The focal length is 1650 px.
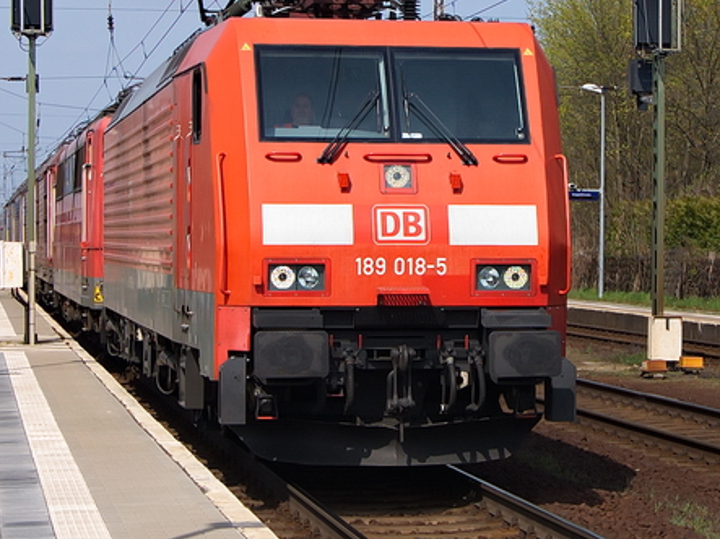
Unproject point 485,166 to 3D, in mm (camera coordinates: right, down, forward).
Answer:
(833, -688, 10993)

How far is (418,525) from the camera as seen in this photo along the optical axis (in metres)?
10.9

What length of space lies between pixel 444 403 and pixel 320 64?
2.47 meters

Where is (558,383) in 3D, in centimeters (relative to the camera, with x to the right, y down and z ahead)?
(129, 75, 1077)

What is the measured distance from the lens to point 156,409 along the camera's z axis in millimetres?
18986

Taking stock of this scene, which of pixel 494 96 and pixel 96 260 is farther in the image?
pixel 96 260

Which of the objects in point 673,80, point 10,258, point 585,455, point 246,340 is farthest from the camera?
point 673,80

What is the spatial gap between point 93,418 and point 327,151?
6576mm

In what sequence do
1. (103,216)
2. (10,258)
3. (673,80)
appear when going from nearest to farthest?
(103,216), (10,258), (673,80)

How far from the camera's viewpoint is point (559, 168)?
11.2 meters

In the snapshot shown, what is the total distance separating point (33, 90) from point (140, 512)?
18.2m

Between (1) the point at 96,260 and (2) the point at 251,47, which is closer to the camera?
(2) the point at 251,47

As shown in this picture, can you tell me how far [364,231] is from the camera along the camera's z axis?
10.7 m

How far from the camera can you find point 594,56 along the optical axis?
5478 cm

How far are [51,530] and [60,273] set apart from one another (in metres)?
19.7

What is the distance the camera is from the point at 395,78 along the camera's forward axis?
11.3m

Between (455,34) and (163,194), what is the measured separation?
3.44m

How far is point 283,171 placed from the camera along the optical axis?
10749 millimetres

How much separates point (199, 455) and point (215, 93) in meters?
4.98

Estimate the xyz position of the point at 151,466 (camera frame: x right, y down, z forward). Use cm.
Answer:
(-157, 149, 1292)

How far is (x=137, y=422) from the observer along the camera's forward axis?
15972 mm

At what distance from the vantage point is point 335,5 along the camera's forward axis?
12988 mm
